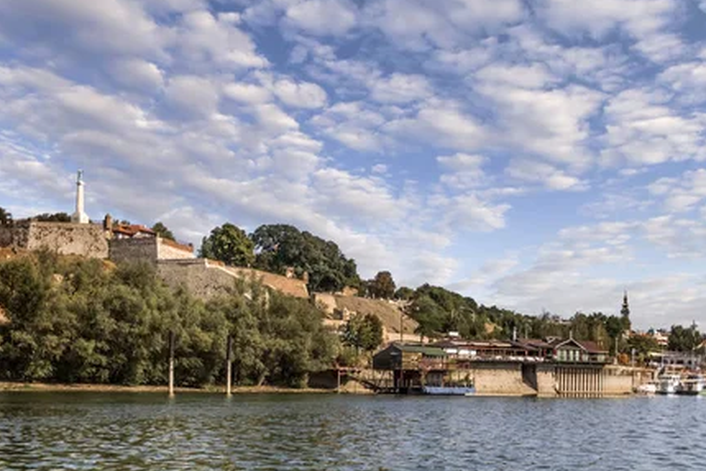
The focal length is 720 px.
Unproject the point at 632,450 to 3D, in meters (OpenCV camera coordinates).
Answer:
(13.31, 10.24, 33.32)

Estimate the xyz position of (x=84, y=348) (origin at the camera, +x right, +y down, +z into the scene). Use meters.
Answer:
(-29.22, 12.45, 80.70)

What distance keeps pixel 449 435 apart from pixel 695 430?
2009cm

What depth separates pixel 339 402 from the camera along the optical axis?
76.5 meters

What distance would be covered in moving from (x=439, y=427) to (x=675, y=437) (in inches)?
574

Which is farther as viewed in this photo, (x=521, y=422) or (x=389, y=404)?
(x=389, y=404)

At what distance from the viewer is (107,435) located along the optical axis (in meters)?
35.2

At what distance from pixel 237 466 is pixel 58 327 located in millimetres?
63267

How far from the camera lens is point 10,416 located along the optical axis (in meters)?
45.4

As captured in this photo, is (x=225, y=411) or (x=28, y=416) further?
(x=225, y=411)

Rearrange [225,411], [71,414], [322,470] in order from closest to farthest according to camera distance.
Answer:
[322,470] → [71,414] → [225,411]

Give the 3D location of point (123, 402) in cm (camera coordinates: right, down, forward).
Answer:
(-1926, 1418, 6199)

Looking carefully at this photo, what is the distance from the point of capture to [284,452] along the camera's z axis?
30242 mm

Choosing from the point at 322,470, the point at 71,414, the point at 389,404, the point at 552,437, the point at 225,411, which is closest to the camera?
the point at 322,470

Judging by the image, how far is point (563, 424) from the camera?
173ft

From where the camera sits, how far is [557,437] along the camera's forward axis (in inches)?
1601

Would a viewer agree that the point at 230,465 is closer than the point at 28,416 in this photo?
Yes

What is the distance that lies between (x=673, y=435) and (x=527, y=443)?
13.5m

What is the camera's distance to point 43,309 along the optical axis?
8150 centimetres

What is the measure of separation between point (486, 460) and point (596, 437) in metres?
15.3

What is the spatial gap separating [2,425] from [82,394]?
120 feet

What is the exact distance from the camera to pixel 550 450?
32898mm

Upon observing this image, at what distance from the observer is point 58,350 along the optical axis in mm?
80491
